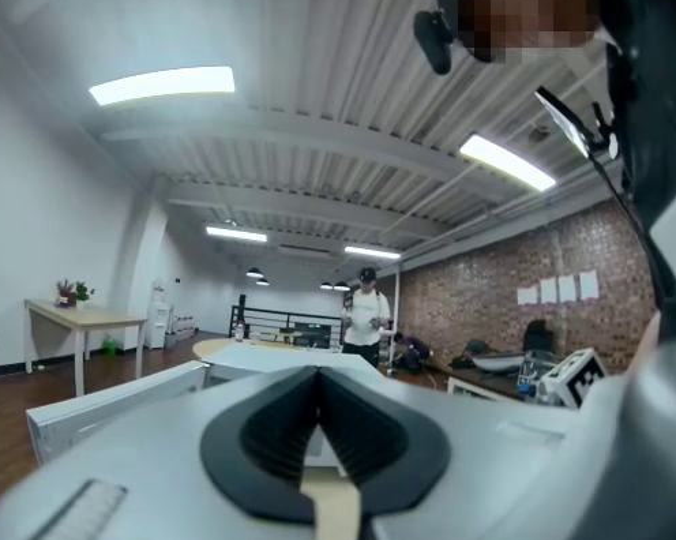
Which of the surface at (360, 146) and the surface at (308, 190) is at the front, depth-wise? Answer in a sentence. Between the surface at (308, 190) and the surface at (360, 146), the nearer to the camera turns out to be the surface at (360, 146).
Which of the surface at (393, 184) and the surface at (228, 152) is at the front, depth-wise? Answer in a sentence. Between the surface at (228, 152) and the surface at (393, 184), the nearer to the camera turns out to be the surface at (228, 152).
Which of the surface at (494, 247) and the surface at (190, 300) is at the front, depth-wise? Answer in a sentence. Between the surface at (190, 300) and the surface at (494, 247), the nearer to the camera turns out to be the surface at (494, 247).
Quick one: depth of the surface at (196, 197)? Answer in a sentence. The surface at (196, 197) is at a depth of 2.68 m.
